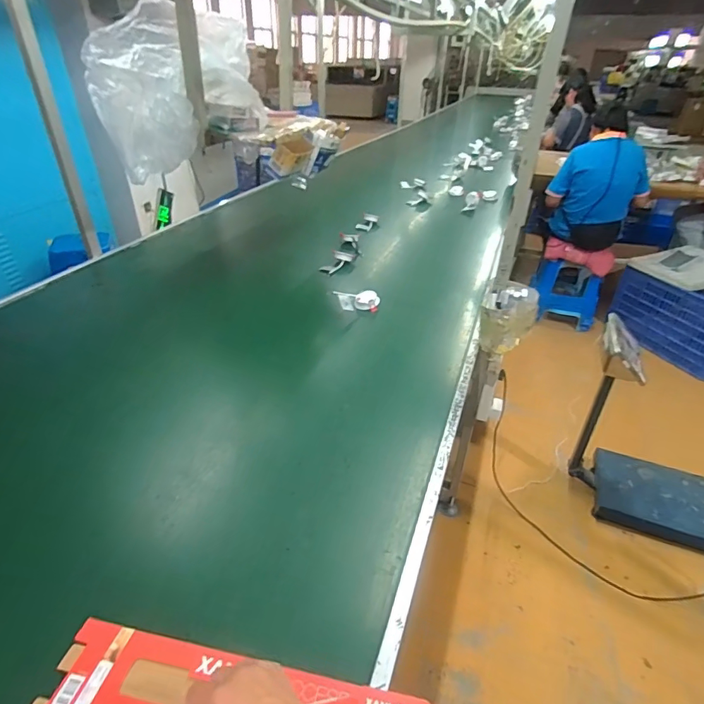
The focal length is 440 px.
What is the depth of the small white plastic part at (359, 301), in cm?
127.1
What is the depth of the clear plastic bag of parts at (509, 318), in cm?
110.2
